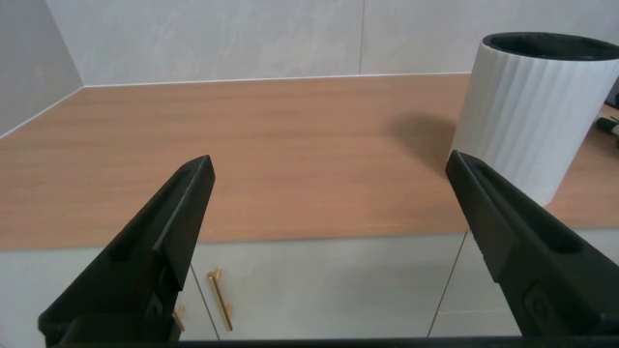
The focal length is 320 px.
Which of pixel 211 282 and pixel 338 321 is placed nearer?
pixel 211 282

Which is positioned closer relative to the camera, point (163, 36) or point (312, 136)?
point (312, 136)

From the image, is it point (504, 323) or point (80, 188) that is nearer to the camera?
point (80, 188)

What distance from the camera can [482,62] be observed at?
0.388 m

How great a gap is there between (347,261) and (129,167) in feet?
1.281

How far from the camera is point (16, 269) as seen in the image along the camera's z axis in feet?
1.367

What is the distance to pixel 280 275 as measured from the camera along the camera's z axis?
0.464m

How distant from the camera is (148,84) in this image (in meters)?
0.875

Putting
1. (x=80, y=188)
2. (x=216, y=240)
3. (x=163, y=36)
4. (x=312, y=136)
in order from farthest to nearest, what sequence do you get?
(x=163, y=36) → (x=312, y=136) → (x=80, y=188) → (x=216, y=240)

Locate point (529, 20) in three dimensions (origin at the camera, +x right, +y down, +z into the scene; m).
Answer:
(0.613, -0.432, 0.855)

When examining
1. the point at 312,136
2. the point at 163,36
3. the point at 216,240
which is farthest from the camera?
the point at 163,36

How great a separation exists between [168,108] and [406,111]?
1.783 feet

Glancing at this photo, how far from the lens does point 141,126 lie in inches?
25.98

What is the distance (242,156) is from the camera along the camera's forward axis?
552 millimetres

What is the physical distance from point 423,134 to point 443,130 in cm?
4.9

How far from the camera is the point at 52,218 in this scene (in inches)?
16.93

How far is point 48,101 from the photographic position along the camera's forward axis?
75.6cm

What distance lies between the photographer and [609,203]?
43.3cm

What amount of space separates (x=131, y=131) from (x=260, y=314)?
440 millimetres

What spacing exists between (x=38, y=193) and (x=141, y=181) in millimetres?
151

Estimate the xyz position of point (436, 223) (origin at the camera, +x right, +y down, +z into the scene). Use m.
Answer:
(0.168, 0.060, 0.407)

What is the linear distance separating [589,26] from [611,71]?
0.804 m

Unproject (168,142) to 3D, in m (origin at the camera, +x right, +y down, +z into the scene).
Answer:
(-0.263, -0.066, 0.598)
